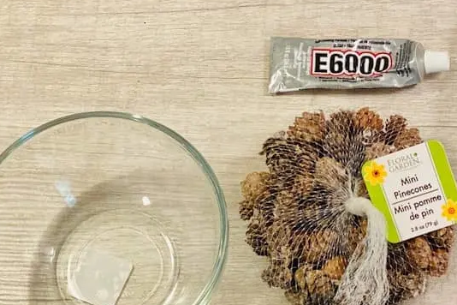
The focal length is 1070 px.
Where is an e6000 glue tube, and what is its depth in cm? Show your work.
Location: (349, 62)
Opposite edges: (270, 64), (450, 62)
Apparent span = √((450 − 270)² + (64 − 62)²) = 180 px
Real span ≈ 10.2 cm
Depth = focal length × real span / apparent span = 1070 × 10.2 / 180 = 60.6 cm
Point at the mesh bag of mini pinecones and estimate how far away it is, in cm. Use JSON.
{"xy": [335, 217], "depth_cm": 54.6}
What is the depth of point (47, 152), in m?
0.58
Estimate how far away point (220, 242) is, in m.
0.57
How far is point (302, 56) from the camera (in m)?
0.60
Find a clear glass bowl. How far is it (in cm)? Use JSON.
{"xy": [97, 237], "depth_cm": 59.2}
